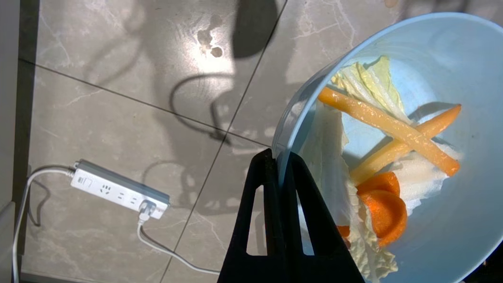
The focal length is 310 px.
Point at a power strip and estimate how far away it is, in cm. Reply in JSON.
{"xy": [96, 180], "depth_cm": 67.3}
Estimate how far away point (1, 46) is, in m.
0.40
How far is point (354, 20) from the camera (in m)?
0.56
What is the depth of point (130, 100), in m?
0.61
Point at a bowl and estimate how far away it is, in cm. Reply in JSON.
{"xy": [460, 62], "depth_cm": 12.5}
